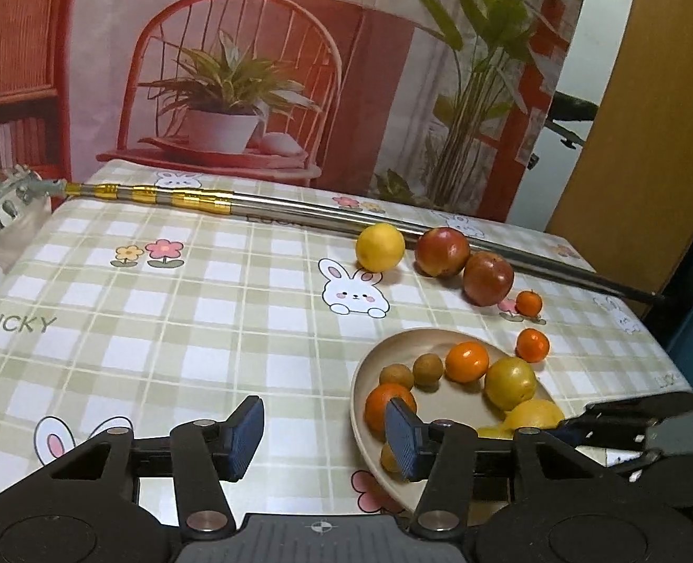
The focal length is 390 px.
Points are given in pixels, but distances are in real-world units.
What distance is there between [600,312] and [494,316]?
0.255 metres

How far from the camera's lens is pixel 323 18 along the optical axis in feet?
2.001

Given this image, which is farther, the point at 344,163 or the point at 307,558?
the point at 344,163

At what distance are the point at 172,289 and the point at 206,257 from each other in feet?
0.215

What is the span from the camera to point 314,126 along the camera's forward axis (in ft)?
2.458

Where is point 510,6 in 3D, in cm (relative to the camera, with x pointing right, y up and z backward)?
(36.1, 59.9, -63.8)

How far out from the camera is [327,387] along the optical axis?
11.81 inches

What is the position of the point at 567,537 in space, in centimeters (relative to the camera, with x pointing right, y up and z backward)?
(3.9, -4.2, -4.9)

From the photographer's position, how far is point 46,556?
36 millimetres

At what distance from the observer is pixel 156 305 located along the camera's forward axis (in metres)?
0.322

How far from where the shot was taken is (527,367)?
30.8 cm

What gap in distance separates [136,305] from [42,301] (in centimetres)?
9.8

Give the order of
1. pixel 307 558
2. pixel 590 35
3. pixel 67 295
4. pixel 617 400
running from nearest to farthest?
pixel 307 558 < pixel 617 400 < pixel 67 295 < pixel 590 35

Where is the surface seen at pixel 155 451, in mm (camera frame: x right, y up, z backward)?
(-46, -41, -81)

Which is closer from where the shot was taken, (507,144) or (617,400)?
(617,400)

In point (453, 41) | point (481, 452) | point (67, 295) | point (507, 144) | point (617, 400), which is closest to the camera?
point (481, 452)

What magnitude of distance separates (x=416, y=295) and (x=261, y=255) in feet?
0.585

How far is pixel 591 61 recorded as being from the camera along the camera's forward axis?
1.033m

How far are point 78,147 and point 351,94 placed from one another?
560mm

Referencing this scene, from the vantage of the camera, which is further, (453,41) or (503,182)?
(503,182)

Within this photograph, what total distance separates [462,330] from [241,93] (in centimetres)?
58.1

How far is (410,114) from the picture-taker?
30.29 inches

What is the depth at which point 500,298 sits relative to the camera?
43.8 cm
